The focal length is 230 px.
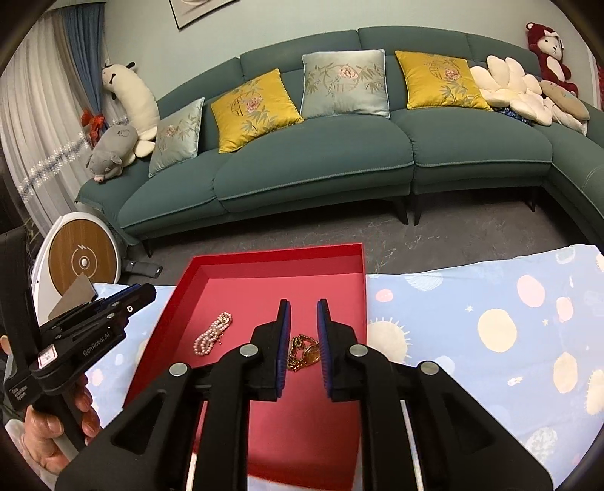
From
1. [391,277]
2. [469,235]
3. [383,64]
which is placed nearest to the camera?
[391,277]

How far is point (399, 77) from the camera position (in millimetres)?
844

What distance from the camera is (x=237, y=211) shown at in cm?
84.8

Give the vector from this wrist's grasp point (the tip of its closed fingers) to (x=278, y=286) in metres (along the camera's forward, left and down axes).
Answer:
(0.170, 0.032, 0.017)

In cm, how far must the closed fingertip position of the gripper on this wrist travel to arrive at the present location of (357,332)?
12.2

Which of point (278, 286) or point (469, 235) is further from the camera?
point (469, 235)

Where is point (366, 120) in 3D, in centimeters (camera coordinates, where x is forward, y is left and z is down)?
(78.9, -25.1, -48.6)

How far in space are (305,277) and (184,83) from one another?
1618 millimetres

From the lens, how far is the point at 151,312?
0.322 m

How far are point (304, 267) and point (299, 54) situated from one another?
1.272 meters

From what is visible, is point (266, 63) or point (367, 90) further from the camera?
point (266, 63)

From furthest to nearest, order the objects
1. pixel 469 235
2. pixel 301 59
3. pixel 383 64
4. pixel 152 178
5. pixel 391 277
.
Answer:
pixel 152 178, pixel 301 59, pixel 383 64, pixel 469 235, pixel 391 277

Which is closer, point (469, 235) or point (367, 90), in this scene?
point (469, 235)

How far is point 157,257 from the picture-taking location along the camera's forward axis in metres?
1.228

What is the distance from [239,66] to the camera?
105.8cm

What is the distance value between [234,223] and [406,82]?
3.806 feet

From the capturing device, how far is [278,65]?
1013 mm

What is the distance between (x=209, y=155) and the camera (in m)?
1.003

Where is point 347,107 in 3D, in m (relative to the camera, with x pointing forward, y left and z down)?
(0.888, -0.202, -0.608)

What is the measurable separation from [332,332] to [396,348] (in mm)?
145

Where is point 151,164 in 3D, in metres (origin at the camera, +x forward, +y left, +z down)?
(1.142, 0.921, -0.492)

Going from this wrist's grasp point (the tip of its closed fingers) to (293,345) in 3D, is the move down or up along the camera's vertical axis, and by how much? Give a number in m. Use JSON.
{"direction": "down", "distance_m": 0.066}

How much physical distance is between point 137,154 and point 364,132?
1.321m

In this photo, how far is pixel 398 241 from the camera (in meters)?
0.834

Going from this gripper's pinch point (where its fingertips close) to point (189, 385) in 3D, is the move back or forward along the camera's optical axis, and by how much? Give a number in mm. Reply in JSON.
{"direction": "back", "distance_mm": 70}

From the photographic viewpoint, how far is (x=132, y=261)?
112.4cm

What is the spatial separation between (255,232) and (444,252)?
843 mm
